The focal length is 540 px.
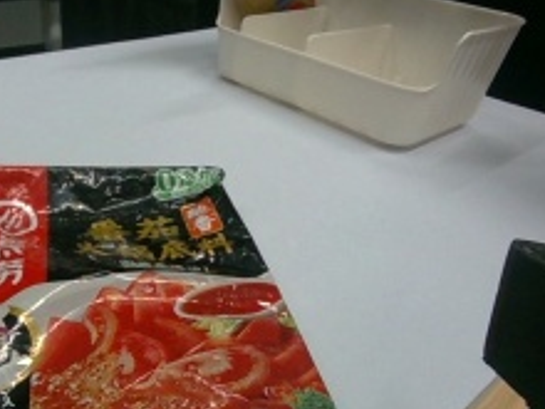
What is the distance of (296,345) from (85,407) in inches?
3.30

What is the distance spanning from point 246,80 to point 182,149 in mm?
150

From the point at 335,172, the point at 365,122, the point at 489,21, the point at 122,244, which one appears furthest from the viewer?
the point at 489,21

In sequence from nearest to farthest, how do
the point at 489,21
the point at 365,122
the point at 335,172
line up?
the point at 335,172, the point at 365,122, the point at 489,21

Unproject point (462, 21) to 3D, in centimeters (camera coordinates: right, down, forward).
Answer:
(15.9, -15.7, 51.1)

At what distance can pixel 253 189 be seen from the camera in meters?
0.36

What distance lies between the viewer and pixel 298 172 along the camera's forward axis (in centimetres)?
39.5

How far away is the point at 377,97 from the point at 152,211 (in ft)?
0.73

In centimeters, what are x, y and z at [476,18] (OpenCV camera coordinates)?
(16.8, -15.6, 50.3)

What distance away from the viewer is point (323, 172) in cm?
40.1

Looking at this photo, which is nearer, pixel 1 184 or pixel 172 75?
pixel 1 184

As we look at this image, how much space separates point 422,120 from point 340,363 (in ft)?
0.82

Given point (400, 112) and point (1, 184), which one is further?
point (400, 112)

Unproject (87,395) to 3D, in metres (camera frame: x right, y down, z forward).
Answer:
(-0.056, 0.058, 0.154)

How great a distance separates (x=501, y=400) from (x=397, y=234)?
0.391 ft

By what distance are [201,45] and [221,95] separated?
16.5cm

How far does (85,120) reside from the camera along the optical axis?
41.4cm

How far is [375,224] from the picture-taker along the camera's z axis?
34.9 centimetres

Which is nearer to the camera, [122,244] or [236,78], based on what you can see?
[122,244]

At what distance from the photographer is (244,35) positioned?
0.49 metres

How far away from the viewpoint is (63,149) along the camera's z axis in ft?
1.20

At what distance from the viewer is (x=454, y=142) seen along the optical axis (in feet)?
1.60

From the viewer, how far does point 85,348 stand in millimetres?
174
